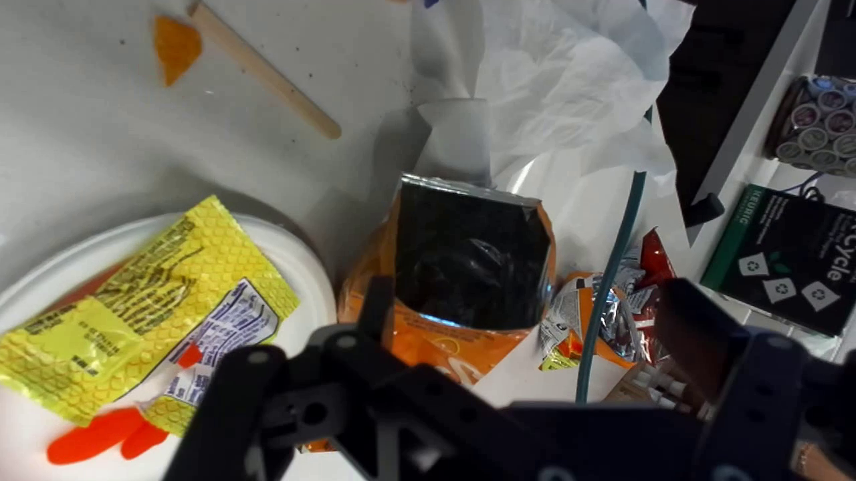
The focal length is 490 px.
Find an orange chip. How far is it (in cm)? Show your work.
Position in the image: (177, 51)
Opposite edges: (156, 52), (202, 40)
Span in the image = √((202 − 156)² + (52 − 40)²) = 48 px
True span ≈ 1.5 cm
Depth = focal length × true span / span in the image = 490 × 1.5 / 48 = 15.3 cm
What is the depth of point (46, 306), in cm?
15.2
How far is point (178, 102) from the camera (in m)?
0.172
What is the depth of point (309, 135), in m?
0.215
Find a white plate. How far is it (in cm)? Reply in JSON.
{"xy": [313, 287], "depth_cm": 22.9}
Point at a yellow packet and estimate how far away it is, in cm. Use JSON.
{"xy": [161, 294], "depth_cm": 17.7}
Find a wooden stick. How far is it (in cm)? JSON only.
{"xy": [268, 70], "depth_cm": 19.1}
